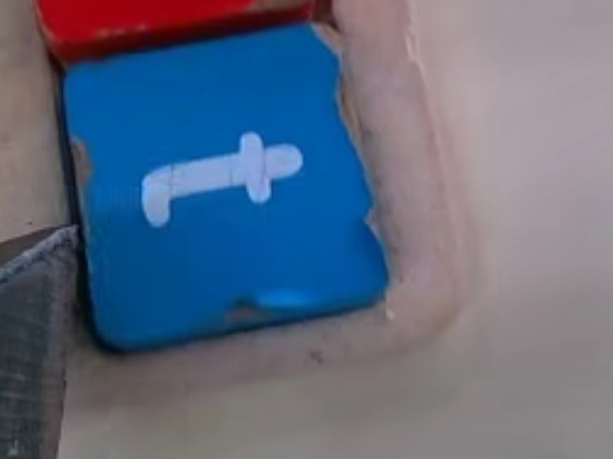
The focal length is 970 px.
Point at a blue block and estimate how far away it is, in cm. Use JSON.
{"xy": [223, 179], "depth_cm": 10.1}
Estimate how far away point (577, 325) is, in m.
0.104
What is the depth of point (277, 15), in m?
0.104
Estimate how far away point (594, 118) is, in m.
0.109
